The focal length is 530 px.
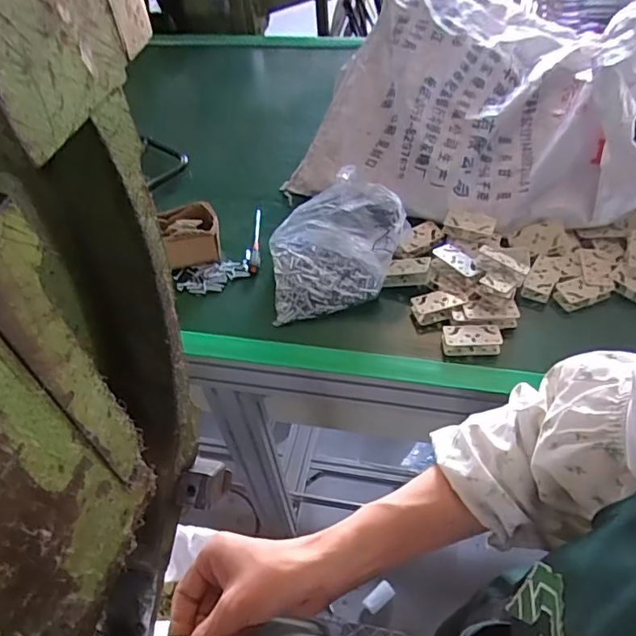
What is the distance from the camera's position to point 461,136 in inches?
36.97

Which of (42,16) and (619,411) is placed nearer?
(42,16)

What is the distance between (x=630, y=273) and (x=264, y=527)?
994 mm

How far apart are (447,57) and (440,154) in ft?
0.62

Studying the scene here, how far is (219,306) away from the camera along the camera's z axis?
2.819ft

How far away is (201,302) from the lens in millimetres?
878

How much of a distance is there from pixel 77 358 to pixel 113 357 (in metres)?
0.07

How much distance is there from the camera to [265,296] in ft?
2.79

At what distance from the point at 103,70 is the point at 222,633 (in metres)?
0.31

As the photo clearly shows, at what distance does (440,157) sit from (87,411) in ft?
2.83

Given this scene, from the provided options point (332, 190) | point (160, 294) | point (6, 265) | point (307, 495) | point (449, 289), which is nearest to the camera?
point (6, 265)

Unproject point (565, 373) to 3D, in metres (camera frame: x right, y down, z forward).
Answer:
(0.174, 0.040, 0.368)

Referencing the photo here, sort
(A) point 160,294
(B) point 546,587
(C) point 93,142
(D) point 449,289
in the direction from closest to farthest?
1. (C) point 93,142
2. (A) point 160,294
3. (B) point 546,587
4. (D) point 449,289

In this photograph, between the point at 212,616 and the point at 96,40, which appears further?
the point at 212,616

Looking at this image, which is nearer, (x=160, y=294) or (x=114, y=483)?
(x=114, y=483)

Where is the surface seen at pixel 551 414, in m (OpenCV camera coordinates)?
(0.157, 0.066, 0.348)

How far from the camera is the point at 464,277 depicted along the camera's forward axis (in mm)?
813

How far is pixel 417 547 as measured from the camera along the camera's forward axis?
1.171 feet

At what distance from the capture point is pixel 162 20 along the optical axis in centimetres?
234.2

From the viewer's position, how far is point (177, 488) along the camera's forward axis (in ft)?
0.81

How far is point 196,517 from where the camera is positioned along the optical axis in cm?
142.4

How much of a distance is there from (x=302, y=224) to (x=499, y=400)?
416 millimetres

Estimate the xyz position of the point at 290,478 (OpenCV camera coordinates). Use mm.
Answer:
(-74, 436, 1386)
